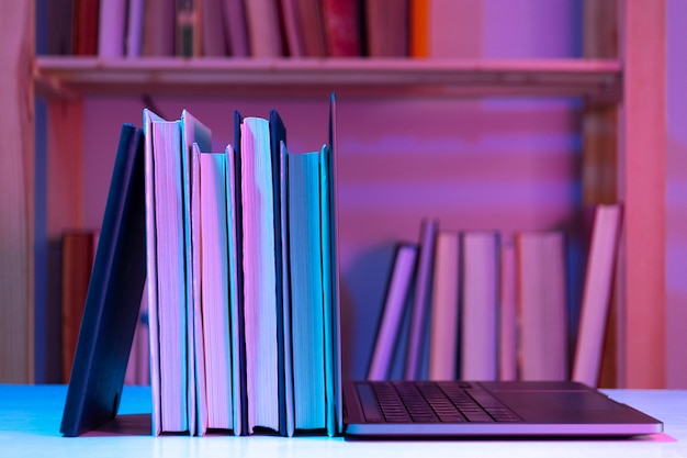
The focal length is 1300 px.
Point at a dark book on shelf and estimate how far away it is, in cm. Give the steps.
Position in the image: (110, 295)
Edges: (88, 429), (138, 129)
Size in the image = √((138 - 88)² + (429 - 129)²) = 304 px
Actual size ≈ 20.2 cm
Distance = focal length × actual size / size in the image = 1300 × 20.2 / 304 = 86.4 cm
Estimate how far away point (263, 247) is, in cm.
85.4
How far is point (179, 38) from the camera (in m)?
1.442
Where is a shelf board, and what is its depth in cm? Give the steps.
Position in the image: (328, 78)
Edges: (34, 74), (618, 78)
Size in the image = √((618 - 34)² + (78 - 74)²) = 584 px
Actual size ≈ 65.0 cm
Distance = focal length × actual size / size in the image = 1300 × 65.0 / 584 = 144.7 cm
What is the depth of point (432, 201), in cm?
163.4
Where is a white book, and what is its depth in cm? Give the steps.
Position in the image: (166, 275)
Edges: (161, 119), (170, 431)
Size in the image = √((170 - 161)² + (431 - 119)²) = 312 px
Actual size ≈ 20.5 cm
Distance = focal length × actual size / size in the image = 1300 × 20.5 / 312 = 85.4 cm
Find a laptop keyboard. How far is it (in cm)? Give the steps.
Position in the image: (431, 403)
Edges: (360, 397), (519, 419)
Size in the image = √((519 - 360)² + (419 - 397)²) = 161 px
Actual size ≈ 11.4 cm
Distance = focal length × actual size / size in the image = 1300 × 11.4 / 161 = 92.0 cm
